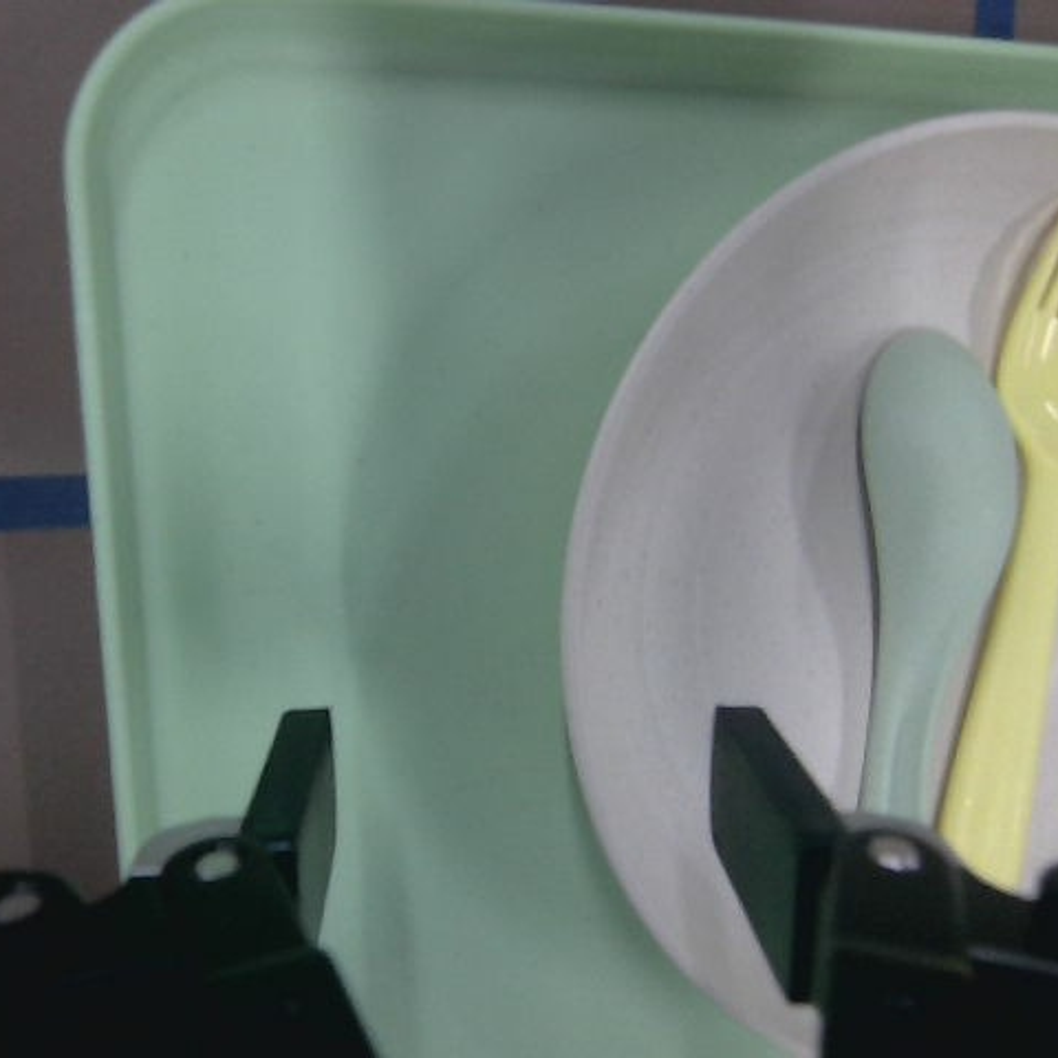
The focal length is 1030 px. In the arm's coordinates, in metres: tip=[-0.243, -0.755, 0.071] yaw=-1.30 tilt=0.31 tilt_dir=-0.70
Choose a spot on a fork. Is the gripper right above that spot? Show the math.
Fork: pixel (1037, 486)
Going straight down, the gripper lands at: (450, 710)
Error right in the picture ≈ 0.129 m
Error up in the picture ≈ 0.044 m
Picture right, in the arm's axes = (cos(yaw), sin(yaw)) = (cos(-1.30), sin(-1.30)) = (0.267, -0.964)
Picture up, in the arm's axes = (-sin(yaw), cos(yaw)) = (0.964, 0.267)
Move = error right · picture right + error up · picture up = 0.129 · (0.267, -0.964) + 0.044 · (0.964, 0.267) = (0.077, -0.113) m
New position = tip + move = (-0.243, -0.755) + (0.077, -0.113) = (-0.166, -0.868) m
Length of the move = √(0.077² + (-0.113)²) = 0.137 m
Lined up (within 0.02 m)? 0.137 ≥ 0.02, so no
